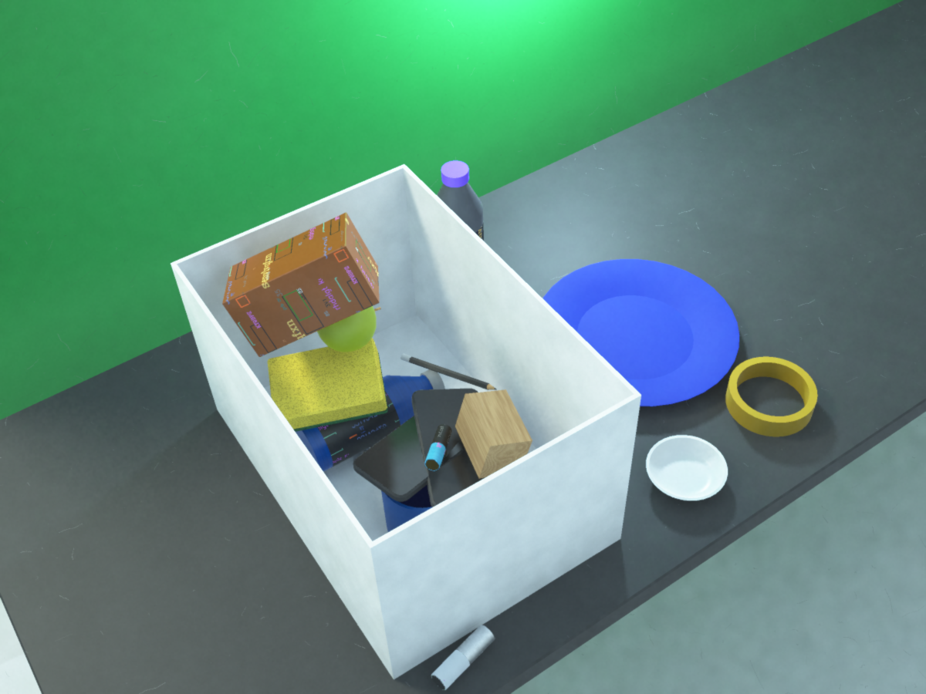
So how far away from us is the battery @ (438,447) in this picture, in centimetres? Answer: 98.0
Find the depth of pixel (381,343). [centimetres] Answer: 122.9
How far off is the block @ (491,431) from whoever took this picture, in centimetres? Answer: 96.3
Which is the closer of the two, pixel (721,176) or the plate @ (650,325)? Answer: plate @ (650,325)
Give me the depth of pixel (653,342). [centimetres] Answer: 121.5
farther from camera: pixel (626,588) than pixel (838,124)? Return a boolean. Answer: false
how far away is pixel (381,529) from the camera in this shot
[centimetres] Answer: 105.8
